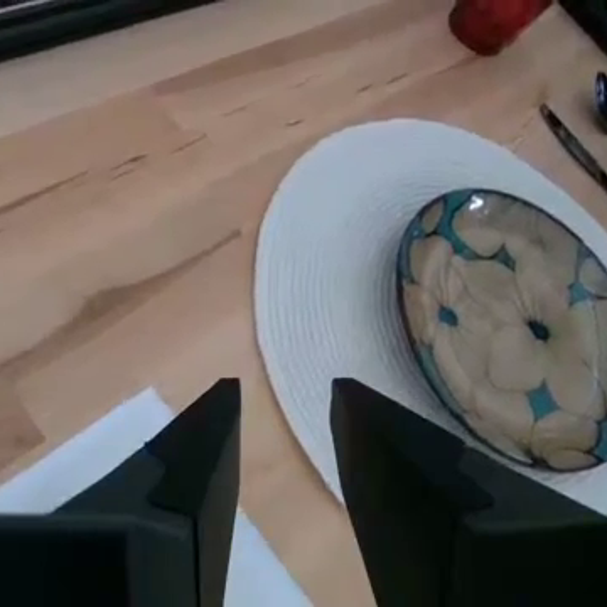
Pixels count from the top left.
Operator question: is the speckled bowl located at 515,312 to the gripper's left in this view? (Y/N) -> N
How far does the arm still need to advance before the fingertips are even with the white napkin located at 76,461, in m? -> About 0.143 m.
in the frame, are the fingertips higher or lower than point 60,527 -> The fingertips are higher in the frame.
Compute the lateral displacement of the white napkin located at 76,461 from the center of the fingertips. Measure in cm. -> Roughly 9.4 cm left.
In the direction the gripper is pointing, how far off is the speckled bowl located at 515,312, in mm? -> 293 mm in the pointing direction.
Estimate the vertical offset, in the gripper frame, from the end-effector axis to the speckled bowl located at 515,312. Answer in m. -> It's 0.089 m down.
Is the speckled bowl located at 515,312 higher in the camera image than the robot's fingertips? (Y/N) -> Y.
